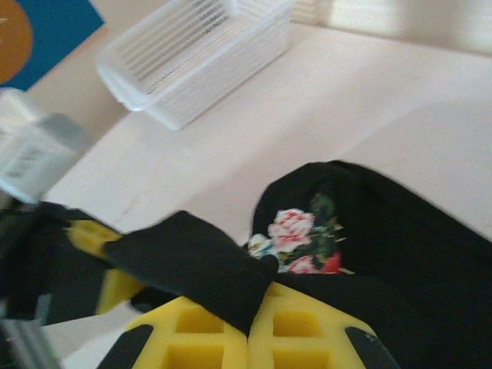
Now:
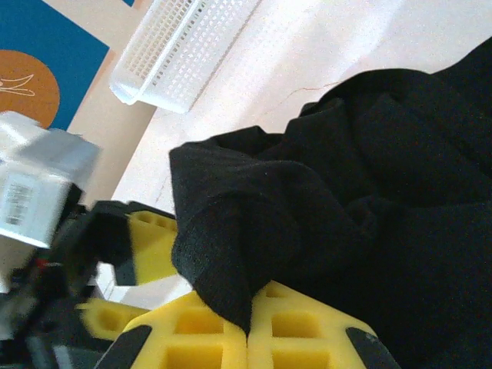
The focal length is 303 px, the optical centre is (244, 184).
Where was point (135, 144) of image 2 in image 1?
[96, 129]
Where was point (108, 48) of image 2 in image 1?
[102, 22]
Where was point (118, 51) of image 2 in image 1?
[113, 31]
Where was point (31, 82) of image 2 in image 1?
[2, 26]
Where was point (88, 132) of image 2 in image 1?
[52, 103]
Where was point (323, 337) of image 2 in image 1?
on the gripper
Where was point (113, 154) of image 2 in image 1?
hidden
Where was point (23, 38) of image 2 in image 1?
out of view
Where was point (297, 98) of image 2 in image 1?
hidden
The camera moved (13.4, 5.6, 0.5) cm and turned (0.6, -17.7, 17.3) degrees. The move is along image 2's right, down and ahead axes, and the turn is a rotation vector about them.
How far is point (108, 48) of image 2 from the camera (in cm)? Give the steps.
In image 1: (102, 22)
Lens distortion: small
Corrected for the turn = (102, 22) rotated by (-0.6, 17.7, -17.3) degrees = (168, 74)
Parallax in x = 168 - 108 = 60 px
Pixels from centre = 168 - 244 = -76 px
Depth = (focal length · move right - pixels from centre · move ahead) / parallax = (303 · 13.4 - (-76) · 0.5) / 60 = (4060.2 - (-38)) / 60 = 4098.2 / 60 = 68.3 cm
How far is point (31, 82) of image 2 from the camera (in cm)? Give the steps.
In image 1: (2, 26)
Lens distortion: small
Corrected for the turn = (2, 26) rotated by (-0.6, 17.7, -17.3) degrees = (101, 110)
Parallax in x = 101 - 31 = 70 px
Pixels from centre = 101 - 244 = -143 px
Depth = (focal length · move right - pixels from centre · move ahead) / parallax = (303 · 13.4 - (-143) · 0.5) / 70 = (4060.2 - (-71.5)) / 70 = 4131.7 / 70 = 59.0 cm
